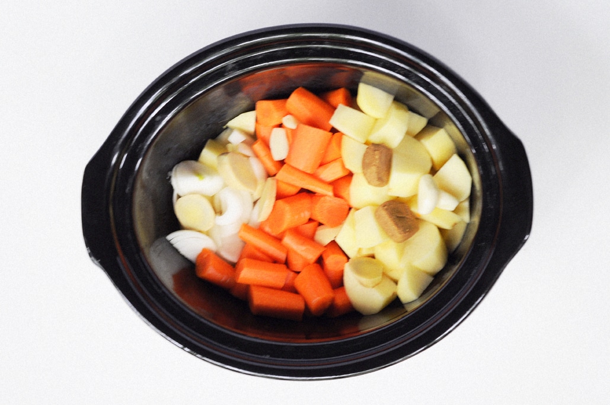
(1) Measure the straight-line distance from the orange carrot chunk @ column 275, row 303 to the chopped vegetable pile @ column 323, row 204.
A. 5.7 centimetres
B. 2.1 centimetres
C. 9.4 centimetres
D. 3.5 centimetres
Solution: C
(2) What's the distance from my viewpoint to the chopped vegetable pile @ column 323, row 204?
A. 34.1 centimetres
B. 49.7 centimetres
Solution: B
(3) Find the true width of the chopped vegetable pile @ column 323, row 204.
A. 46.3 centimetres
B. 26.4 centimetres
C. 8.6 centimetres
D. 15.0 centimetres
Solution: B
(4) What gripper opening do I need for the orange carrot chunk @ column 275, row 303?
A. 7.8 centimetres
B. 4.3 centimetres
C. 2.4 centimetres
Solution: C
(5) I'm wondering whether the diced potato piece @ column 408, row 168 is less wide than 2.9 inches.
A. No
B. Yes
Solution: B
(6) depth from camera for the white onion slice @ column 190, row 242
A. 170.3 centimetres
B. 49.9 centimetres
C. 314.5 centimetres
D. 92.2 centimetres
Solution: B
